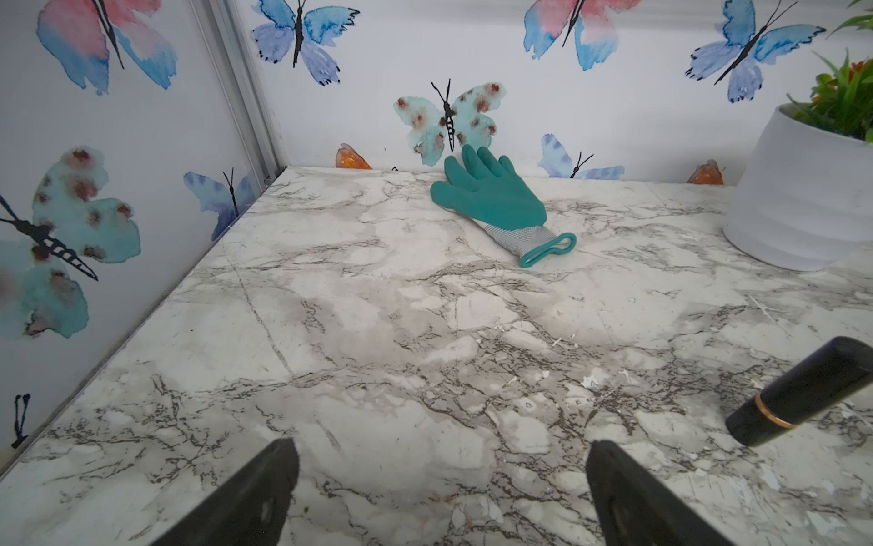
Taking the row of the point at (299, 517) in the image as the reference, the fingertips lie above it.
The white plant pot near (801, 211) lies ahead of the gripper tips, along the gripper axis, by 19.1 centimetres.
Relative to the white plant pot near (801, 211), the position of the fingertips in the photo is lower.
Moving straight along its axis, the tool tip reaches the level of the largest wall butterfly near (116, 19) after 28.6 centimetres.
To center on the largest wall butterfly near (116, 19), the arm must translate left.
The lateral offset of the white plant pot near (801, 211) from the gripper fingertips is 30.4 centimetres to the right.
